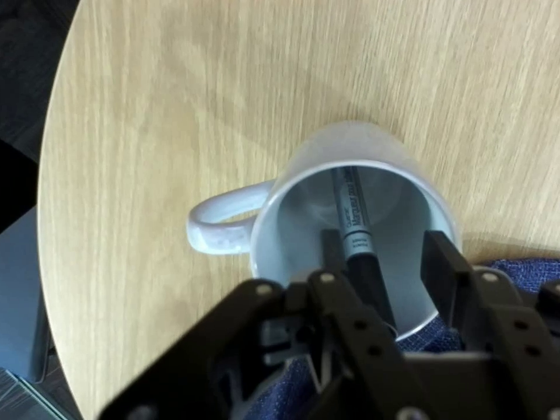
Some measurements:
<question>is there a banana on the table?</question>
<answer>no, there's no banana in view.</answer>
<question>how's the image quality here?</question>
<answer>decently lit, a bit soft</answer>
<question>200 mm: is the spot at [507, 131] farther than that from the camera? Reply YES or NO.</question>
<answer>YES.</answer>
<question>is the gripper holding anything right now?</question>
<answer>it doesn't look like it's gripping anything; its open fingers are just near the mug.</answer>
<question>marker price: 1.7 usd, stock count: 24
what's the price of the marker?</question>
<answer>1.7 usd</answer>
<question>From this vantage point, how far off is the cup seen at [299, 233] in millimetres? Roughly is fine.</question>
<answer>Around 255 mm.</answer>
